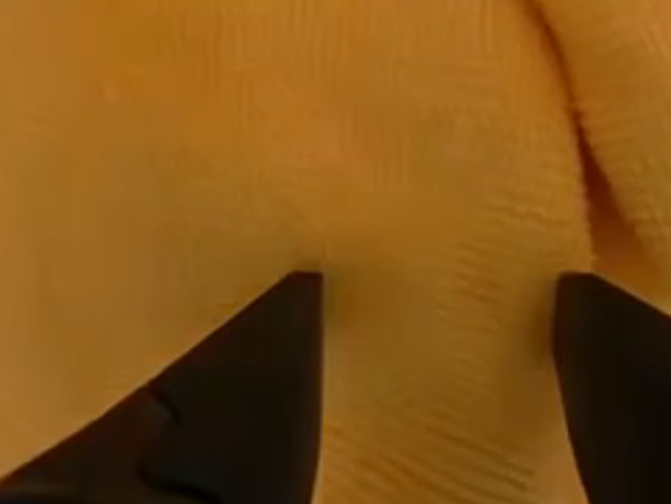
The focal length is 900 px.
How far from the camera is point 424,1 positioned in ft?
0.343

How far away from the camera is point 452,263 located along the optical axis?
4.32 inches

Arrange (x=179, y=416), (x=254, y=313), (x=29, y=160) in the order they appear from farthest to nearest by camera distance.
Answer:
(x=29, y=160) > (x=254, y=313) > (x=179, y=416)

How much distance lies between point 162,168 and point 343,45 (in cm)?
2.7

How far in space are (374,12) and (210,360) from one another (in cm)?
4.8

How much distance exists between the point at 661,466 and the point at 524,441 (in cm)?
3.3

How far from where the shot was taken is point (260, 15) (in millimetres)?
107

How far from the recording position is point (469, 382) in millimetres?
112

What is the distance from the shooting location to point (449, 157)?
10.7cm

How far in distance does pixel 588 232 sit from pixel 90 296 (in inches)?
2.48

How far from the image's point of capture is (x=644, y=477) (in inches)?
3.27

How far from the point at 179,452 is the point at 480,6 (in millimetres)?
65

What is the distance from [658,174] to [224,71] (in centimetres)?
5.4

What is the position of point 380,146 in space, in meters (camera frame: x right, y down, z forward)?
(0.005, -0.013, 0.108)

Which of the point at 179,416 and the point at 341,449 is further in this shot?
the point at 341,449

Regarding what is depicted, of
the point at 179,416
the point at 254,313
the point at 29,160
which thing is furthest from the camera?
the point at 29,160

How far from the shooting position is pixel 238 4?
10.7 centimetres

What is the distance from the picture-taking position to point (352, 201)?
0.110 meters

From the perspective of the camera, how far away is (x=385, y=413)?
4.46 inches

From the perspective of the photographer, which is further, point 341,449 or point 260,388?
point 341,449

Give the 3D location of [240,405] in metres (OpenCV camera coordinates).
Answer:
(-0.007, 0.012, 0.073)

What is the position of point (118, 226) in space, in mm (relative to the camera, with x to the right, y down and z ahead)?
(-27, -3, 114)

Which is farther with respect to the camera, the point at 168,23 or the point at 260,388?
the point at 168,23
